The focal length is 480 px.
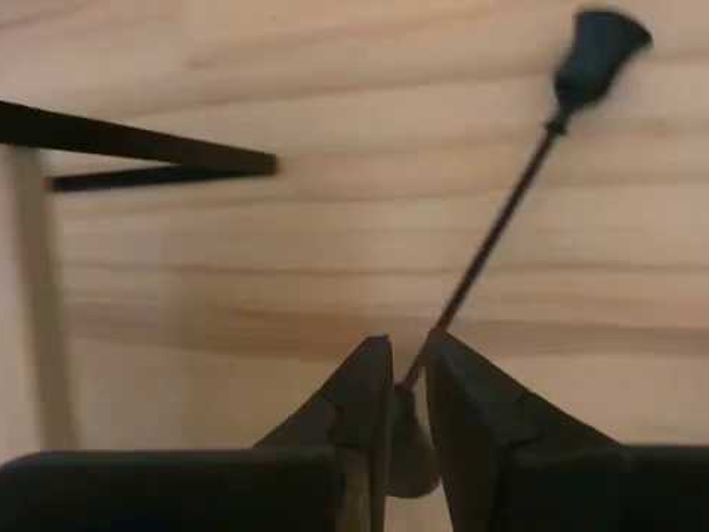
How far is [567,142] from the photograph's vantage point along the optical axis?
0.214 meters

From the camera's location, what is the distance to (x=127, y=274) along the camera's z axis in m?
0.311

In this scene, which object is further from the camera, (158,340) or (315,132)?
(158,340)

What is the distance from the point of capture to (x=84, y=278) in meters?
0.322

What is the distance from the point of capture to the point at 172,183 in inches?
11.49

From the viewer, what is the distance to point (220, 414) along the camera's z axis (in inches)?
11.72

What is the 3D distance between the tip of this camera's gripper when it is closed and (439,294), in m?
0.137

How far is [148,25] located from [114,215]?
0.116 m

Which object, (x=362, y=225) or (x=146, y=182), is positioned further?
(x=146, y=182)

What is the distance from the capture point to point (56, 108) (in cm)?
31.1

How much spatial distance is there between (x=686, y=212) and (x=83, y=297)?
0.352 meters

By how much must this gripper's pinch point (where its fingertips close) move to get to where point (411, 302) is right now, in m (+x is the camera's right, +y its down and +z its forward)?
(0.016, -0.001, 0.139)

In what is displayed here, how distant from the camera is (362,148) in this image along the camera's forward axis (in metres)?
0.246

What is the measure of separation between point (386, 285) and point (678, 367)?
0.141 m

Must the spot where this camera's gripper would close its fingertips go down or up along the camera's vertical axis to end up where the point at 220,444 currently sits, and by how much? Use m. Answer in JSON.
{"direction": "down", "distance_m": 0.093}

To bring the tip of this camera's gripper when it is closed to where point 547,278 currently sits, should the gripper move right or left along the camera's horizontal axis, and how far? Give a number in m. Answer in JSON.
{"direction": "right", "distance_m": 0.078}

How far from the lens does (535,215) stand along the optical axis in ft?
0.731

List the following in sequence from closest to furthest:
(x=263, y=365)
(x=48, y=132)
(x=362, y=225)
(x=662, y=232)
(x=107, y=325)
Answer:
(x=48, y=132)
(x=662, y=232)
(x=362, y=225)
(x=263, y=365)
(x=107, y=325)

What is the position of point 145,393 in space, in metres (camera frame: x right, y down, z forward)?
(-0.138, 0.084, 0.317)

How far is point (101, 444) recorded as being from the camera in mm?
337

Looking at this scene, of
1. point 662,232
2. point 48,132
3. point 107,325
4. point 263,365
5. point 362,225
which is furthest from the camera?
point 107,325

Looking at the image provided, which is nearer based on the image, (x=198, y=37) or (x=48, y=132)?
(x=48, y=132)

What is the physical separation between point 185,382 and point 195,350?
0.023 m

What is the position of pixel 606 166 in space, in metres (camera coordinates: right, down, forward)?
(0.113, -0.045, 0.211)

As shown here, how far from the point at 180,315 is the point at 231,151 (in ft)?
0.415

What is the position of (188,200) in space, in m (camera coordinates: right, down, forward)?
(-0.100, -0.040, 0.290)

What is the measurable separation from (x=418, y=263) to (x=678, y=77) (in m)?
0.139
